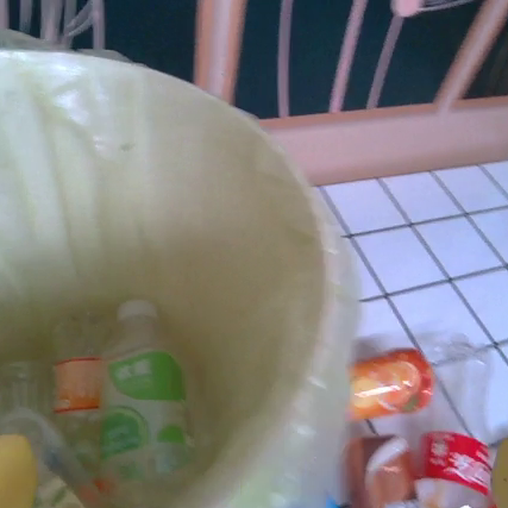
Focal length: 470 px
[INFO] sideways offset of the bin @ (54, 184) from fingertips: Left 13.9 cm.
[INFO] sideways offset of the orange label @ (77, 375) from fingertips: Left 14.3 cm.
[INFO] the orange label @ (77, 375) z distance from camera: 36.7 cm.
